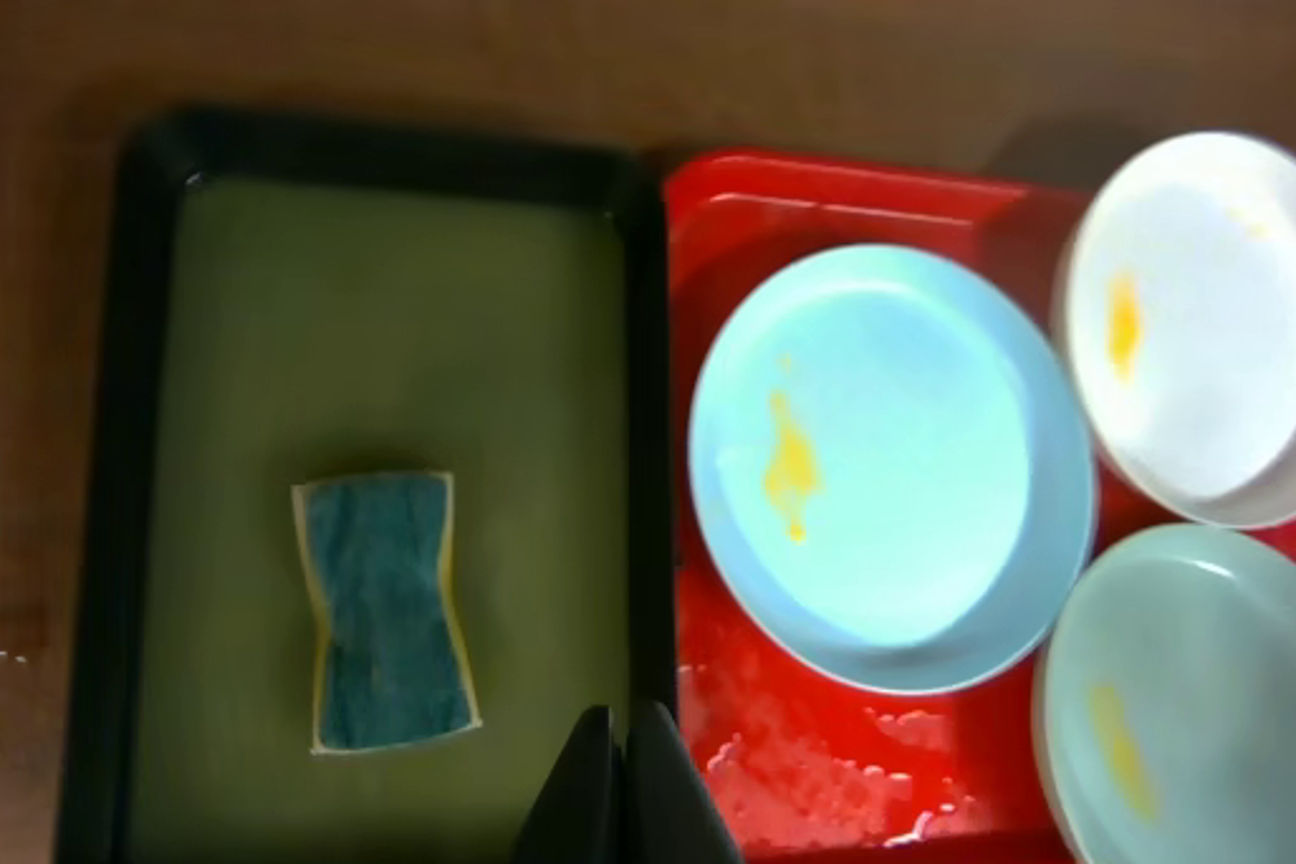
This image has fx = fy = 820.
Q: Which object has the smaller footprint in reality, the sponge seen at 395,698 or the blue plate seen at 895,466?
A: The sponge
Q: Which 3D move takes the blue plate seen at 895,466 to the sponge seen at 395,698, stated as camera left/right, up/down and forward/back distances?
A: Left 0.193 m, down 0.076 m, back 0.089 m
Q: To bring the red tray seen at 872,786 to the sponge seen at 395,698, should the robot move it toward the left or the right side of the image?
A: Left
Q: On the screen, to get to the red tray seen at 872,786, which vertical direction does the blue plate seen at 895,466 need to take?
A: Down
